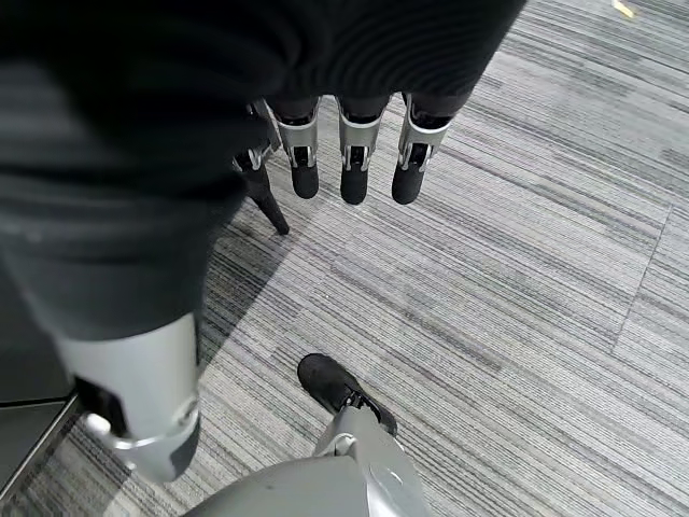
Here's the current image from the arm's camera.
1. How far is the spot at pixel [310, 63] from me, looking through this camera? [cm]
6.4 cm.
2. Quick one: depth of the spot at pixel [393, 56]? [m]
Its depth is about 0.063 m.
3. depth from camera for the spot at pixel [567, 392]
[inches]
It's roughly 20.2 in from the lens.
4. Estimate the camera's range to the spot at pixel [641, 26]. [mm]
About 686 mm.
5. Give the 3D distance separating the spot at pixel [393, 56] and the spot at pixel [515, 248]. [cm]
It's about 60.7 cm.
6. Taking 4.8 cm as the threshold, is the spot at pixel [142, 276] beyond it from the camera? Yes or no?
yes
